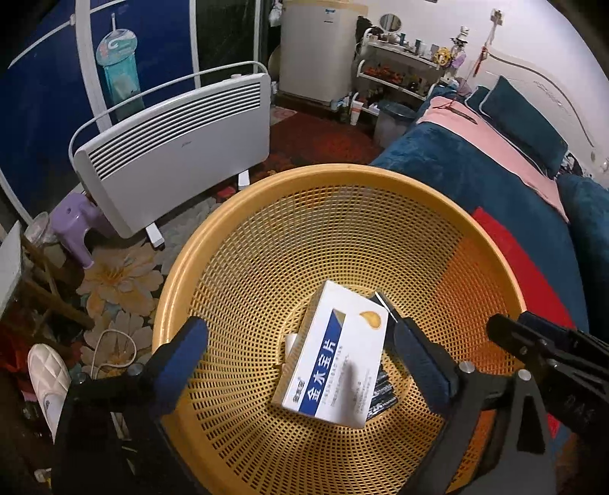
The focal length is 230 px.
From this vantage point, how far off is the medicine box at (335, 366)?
about 143 mm
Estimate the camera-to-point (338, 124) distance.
about 1435 mm
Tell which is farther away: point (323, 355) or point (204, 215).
point (204, 215)
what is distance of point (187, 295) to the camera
about 114 mm
